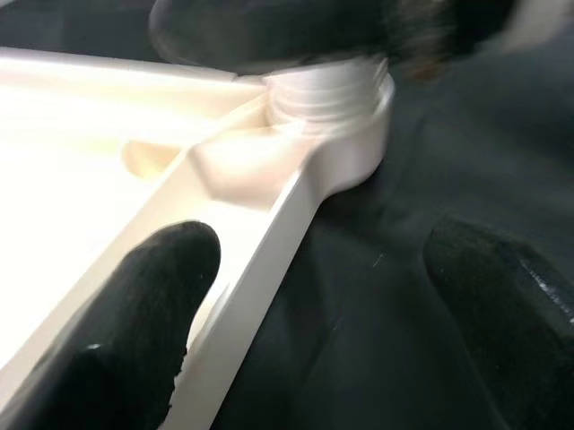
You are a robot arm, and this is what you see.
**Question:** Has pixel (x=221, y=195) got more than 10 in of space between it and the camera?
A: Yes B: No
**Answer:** B

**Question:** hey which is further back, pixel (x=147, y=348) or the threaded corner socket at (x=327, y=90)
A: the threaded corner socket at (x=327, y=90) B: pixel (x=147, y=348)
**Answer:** A

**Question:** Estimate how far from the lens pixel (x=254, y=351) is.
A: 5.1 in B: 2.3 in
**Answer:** A

